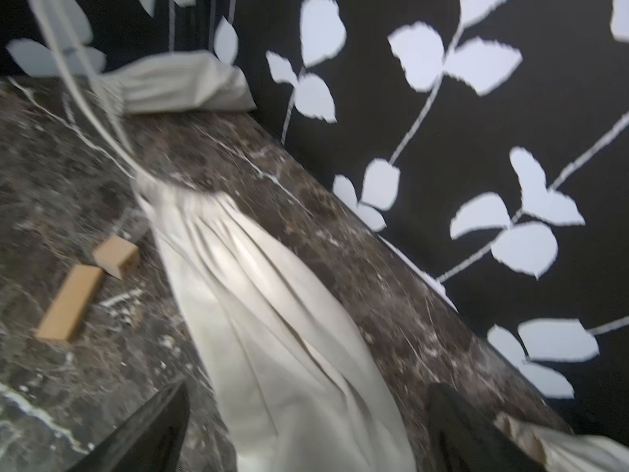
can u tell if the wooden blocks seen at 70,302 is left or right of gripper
Left for the wooden blocks seen at 70,302.
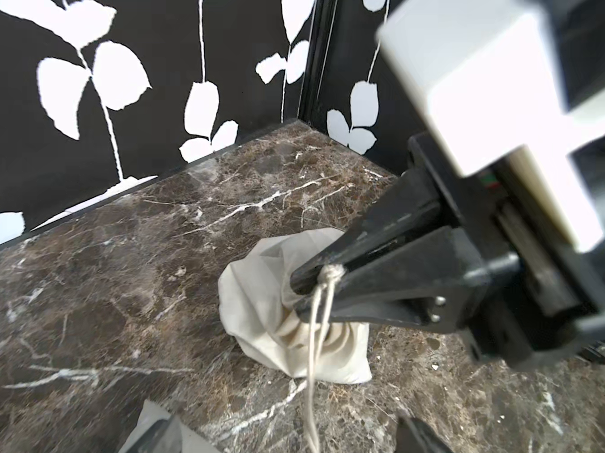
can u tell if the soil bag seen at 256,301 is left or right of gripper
Left for the soil bag seen at 256,301.
